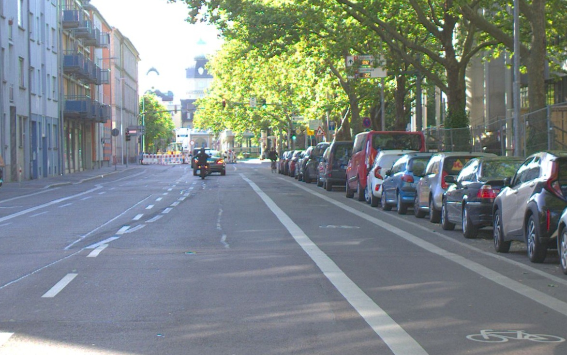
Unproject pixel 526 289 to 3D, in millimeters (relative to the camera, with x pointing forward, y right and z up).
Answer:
(18158, 2643, -1208)

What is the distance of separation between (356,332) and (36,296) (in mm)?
4472

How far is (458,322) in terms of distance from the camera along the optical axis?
1483cm

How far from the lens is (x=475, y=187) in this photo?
96.0 feet

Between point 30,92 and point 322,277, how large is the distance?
59648 mm

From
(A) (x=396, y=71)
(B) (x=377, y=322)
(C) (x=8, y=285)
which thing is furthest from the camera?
(A) (x=396, y=71)

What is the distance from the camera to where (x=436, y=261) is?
2231 cm

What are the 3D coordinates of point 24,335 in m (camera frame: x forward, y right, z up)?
(13.57, -2.12, -1.29)

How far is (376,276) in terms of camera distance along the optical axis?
1964 centimetres

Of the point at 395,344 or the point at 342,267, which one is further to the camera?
the point at 342,267

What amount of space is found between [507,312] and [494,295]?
5.99ft

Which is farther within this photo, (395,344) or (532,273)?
(532,273)

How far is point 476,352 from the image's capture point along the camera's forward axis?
1268cm

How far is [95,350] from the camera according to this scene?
12.7 metres

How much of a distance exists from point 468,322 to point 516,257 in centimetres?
862

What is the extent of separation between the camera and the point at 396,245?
26.2m

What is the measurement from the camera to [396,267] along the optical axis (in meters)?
21.2

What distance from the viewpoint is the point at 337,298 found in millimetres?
16964

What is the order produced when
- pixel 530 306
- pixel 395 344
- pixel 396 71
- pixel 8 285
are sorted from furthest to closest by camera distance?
1. pixel 396 71
2. pixel 8 285
3. pixel 530 306
4. pixel 395 344

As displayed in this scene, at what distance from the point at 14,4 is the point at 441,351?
2393 inches

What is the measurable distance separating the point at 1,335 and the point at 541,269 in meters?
9.55

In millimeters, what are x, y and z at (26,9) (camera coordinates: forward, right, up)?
(77478, -12061, 7802)

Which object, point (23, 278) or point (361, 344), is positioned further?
point (23, 278)
